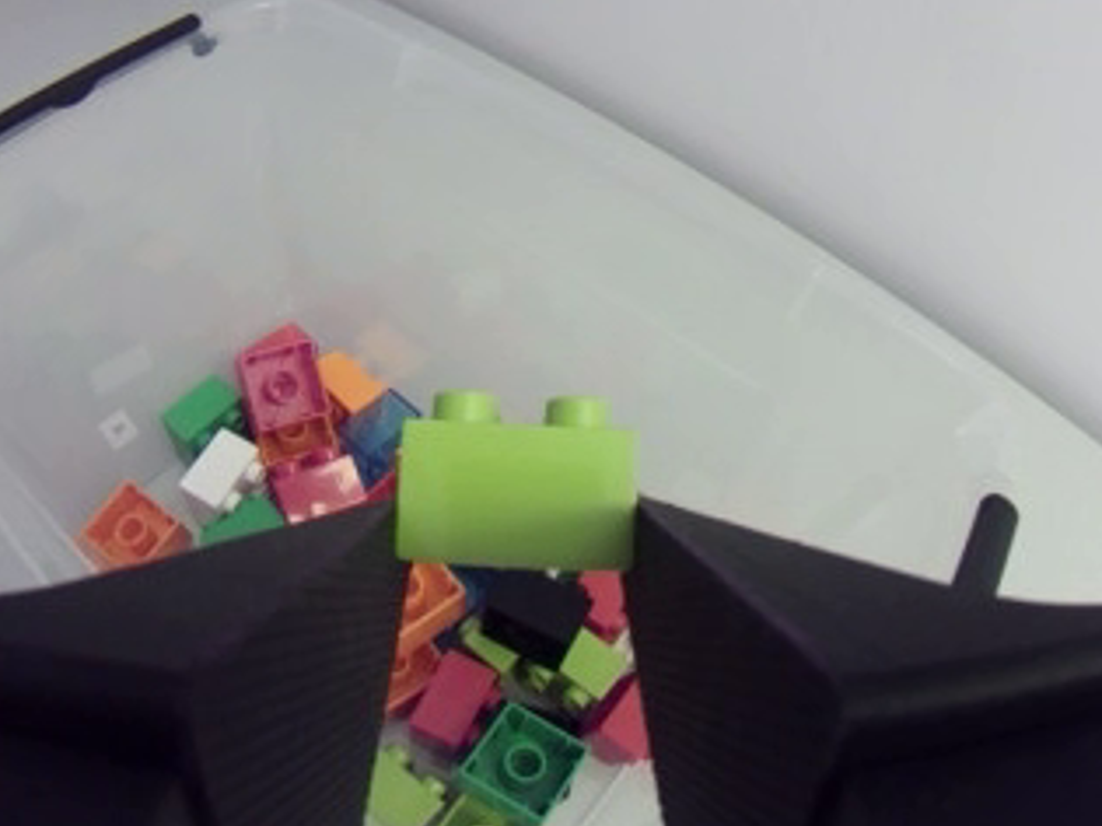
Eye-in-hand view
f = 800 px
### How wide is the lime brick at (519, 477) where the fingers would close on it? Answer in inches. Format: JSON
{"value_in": 0.8}

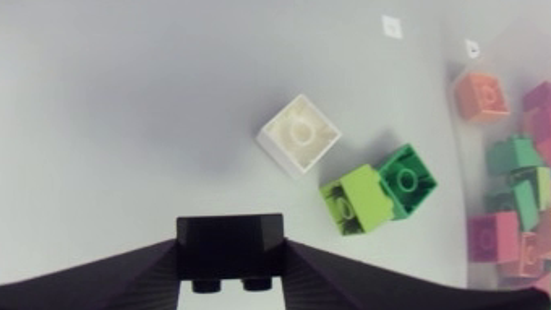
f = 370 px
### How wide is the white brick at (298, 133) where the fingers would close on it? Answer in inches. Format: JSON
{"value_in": 1.4}

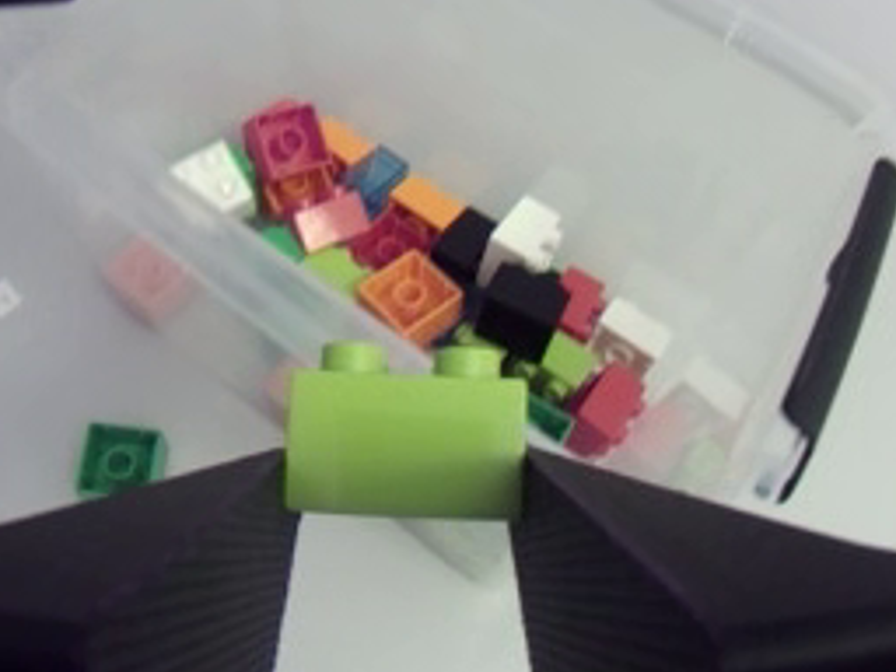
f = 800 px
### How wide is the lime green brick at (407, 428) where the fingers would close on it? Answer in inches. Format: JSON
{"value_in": 0.7}

